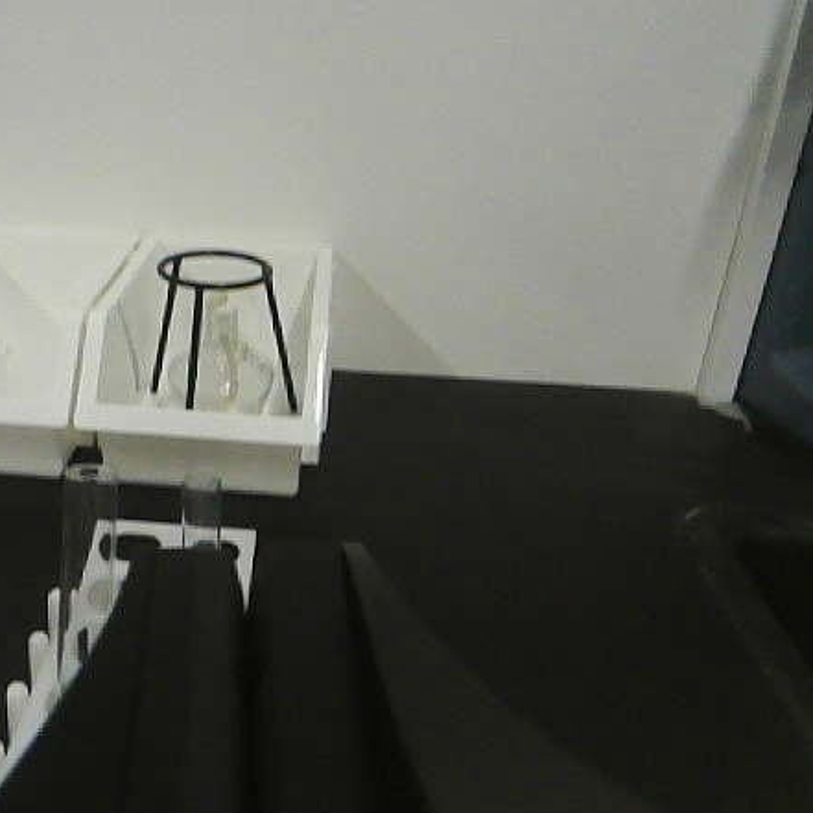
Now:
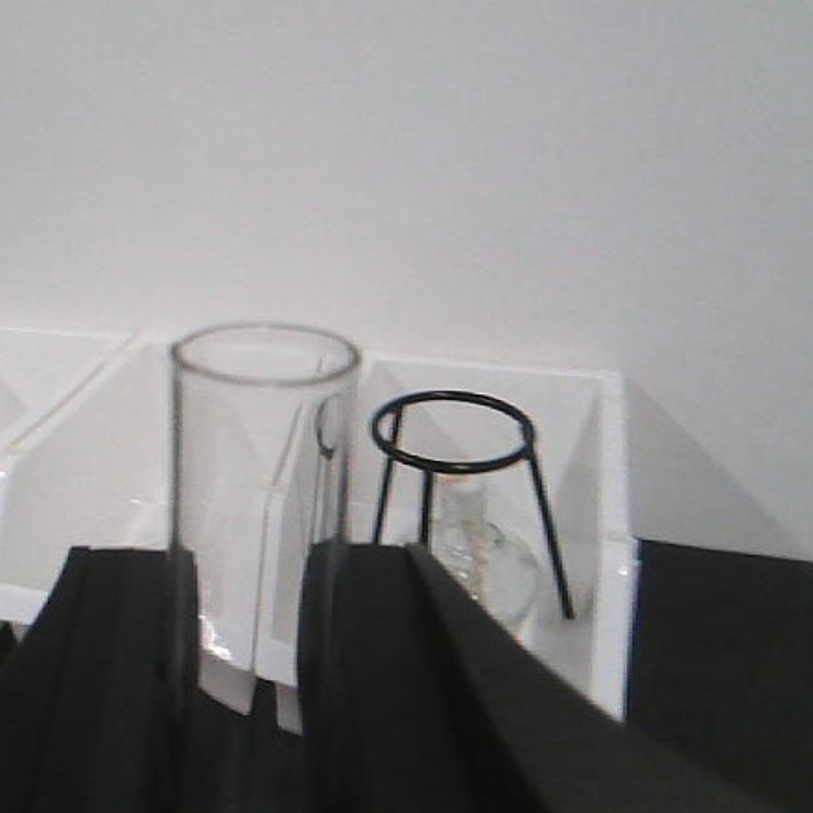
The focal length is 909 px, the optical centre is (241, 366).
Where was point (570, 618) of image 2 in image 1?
[294, 410]
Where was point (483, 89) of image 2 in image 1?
[230, 29]
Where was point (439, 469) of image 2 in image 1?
[207, 287]
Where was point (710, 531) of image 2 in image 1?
[392, 364]
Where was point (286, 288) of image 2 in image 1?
[82, 183]
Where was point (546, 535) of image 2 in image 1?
[279, 351]
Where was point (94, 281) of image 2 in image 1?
out of view
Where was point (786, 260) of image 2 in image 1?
[431, 161]
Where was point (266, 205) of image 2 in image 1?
[66, 114]
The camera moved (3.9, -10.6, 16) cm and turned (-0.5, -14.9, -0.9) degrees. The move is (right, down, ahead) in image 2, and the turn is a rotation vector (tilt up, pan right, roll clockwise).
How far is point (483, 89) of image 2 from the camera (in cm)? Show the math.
Match in image 1: (230, 29)
Lens distortion: small
Corrected for the turn = (230, 29) rotated by (0.5, 14.9, 0.9) degrees = (477, 11)
Disparity in y = 11 - 89 = -78 px
Pixels from centre = 11 - 366 = -355 px
Depth = (focal length · move down - pixels from centre · move ahead) / disparity = (909 · (-10.6) - (-355) · 16) / (-78) = (-9635.4 - (-5680)) / (-78) = -3955.4 / (-78) = 50.7 cm
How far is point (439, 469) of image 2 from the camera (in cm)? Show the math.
Match in image 1: (207, 287)
Lens distortion: small
Corrected for the turn = (207, 287) rotated by (0.5, 14.9, 0.9) degrees = (448, 278)
Disparity in y = 278 - 469 = -191 px
Pixels from centre = 278 - 366 = -88 px
Depth = (focal length · move down - pixels from centre · move ahead) / disparity = (909 · (-10.6) - (-88) · 16) / (-191) = (-9635.4 - (-1408)) / (-191) = -8227.4 / (-191) = 43.1 cm
